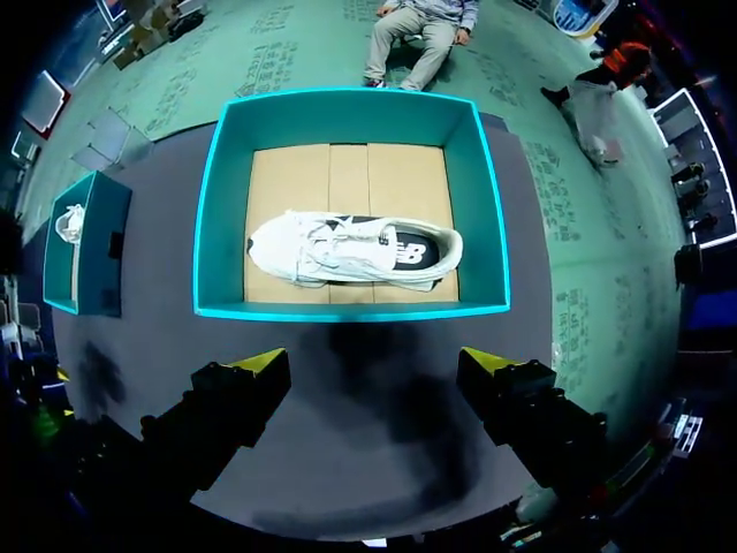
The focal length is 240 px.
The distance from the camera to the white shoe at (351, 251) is 28.5 cm.
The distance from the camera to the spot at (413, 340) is 37.8 cm.
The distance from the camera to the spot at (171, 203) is 36.2 cm.
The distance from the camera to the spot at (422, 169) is 40.5 cm.
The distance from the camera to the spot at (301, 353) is 35.9 cm.
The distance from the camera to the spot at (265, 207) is 37.1 cm.
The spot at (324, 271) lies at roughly 29.2 cm from the camera.
